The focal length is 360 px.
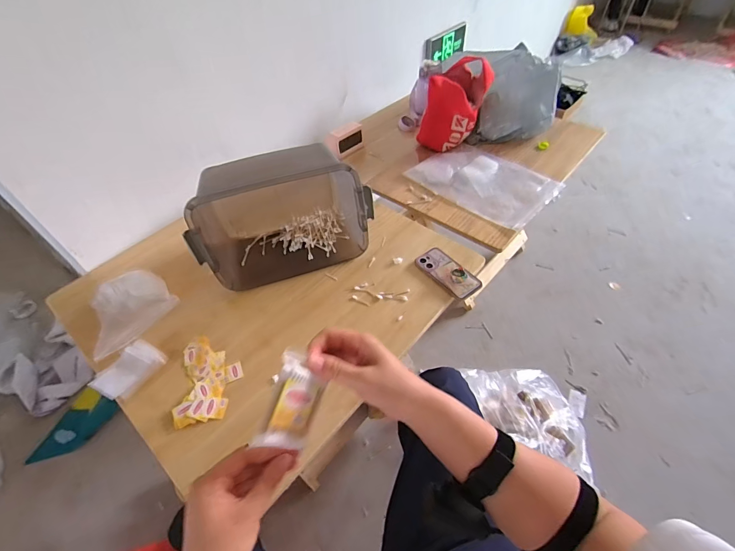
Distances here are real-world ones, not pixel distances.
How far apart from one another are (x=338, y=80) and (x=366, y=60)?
0.547 feet

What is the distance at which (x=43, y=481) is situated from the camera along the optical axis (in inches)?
43.01

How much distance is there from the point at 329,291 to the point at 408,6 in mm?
1363

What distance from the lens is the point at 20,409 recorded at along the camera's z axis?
1275mm

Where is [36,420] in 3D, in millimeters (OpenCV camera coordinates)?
(-1111, 490, 1255)

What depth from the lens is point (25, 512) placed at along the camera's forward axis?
3.452ft

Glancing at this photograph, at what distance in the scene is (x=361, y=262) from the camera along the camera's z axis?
0.92 metres

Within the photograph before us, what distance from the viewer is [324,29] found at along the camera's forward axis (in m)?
1.30

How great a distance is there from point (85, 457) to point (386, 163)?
1.33m

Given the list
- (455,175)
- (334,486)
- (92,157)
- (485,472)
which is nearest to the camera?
(485,472)

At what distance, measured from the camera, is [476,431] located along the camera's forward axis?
348mm

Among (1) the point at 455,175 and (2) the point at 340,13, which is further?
(2) the point at 340,13

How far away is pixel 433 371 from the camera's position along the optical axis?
73.0 centimetres

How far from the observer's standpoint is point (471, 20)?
6.708 feet

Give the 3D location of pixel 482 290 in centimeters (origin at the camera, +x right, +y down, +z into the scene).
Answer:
(47.6, 6.6, 148.1)

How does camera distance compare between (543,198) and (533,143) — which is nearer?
(543,198)

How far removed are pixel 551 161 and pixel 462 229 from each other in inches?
18.24

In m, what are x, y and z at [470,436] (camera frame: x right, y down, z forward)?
(0.100, 0.157, 0.345)

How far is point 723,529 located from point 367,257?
4.194ft

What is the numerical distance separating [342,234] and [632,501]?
117.8cm

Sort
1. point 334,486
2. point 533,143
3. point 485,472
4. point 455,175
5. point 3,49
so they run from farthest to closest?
1. point 533,143
2. point 455,175
3. point 334,486
4. point 3,49
5. point 485,472

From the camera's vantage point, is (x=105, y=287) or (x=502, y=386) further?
(x=502, y=386)

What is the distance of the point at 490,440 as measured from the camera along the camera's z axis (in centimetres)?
34.8
